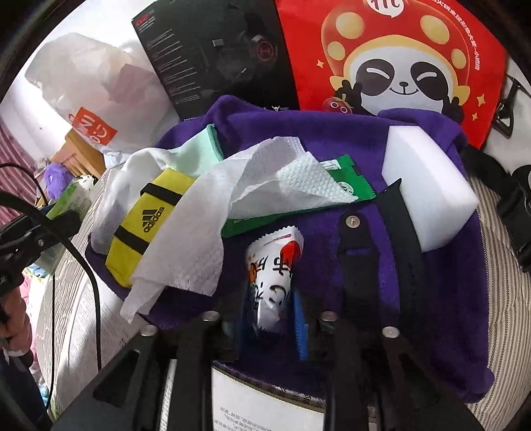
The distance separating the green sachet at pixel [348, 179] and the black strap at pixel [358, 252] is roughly 62 millimetres.
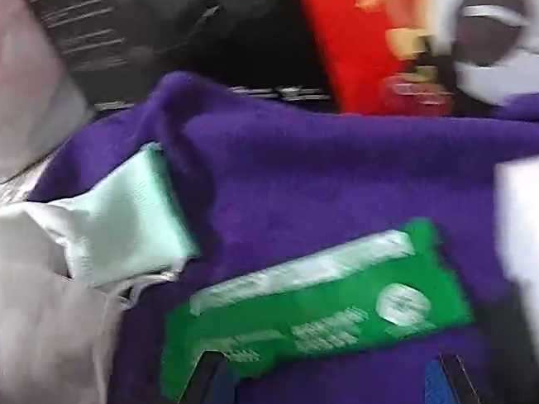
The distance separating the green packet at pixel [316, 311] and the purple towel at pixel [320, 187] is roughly 68 millimetres.
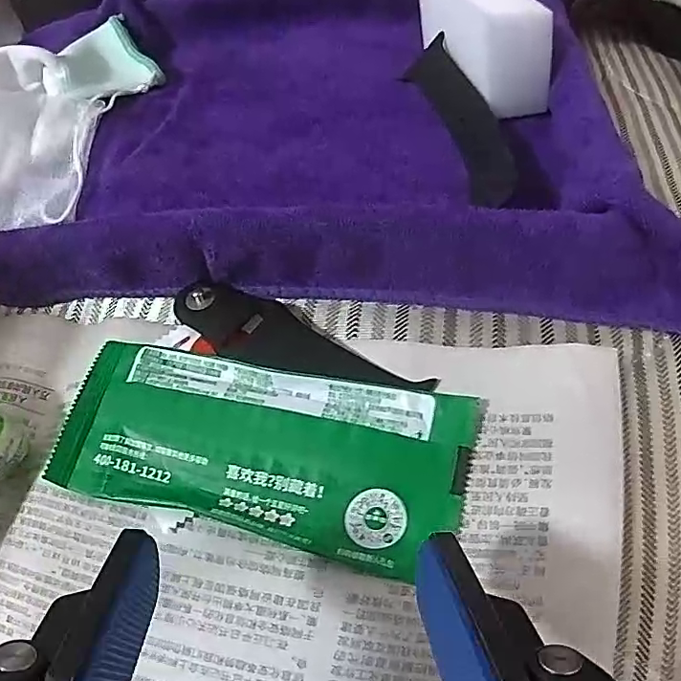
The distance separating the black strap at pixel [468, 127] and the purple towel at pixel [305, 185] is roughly 71 millimetres.
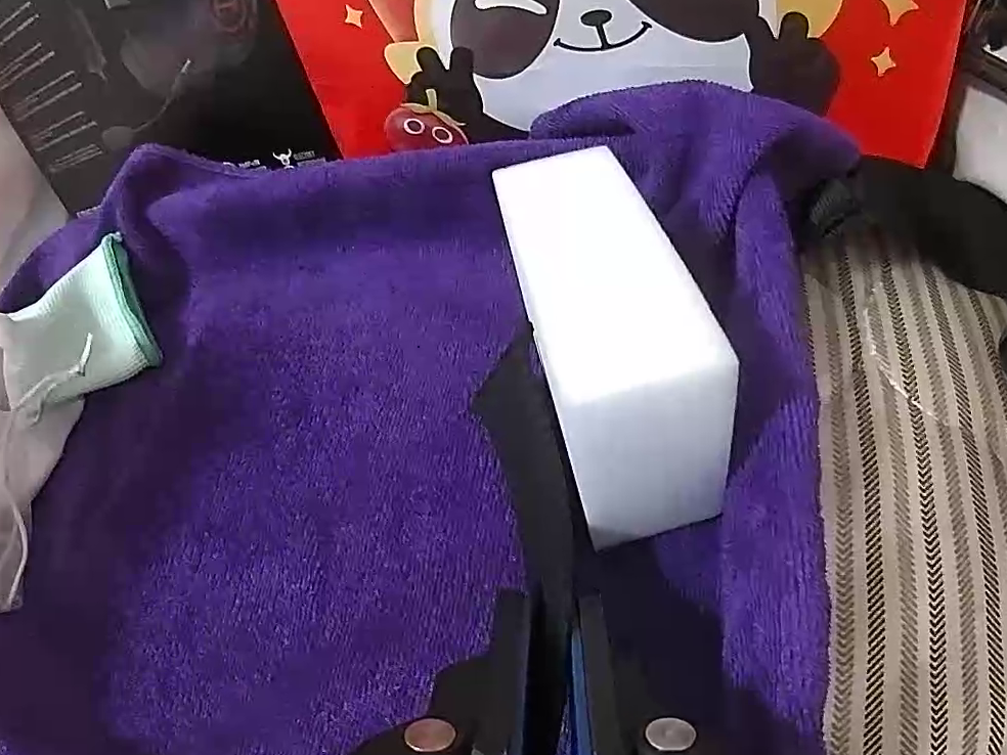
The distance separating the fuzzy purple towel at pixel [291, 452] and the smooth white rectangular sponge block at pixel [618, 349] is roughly 110 millimetres.
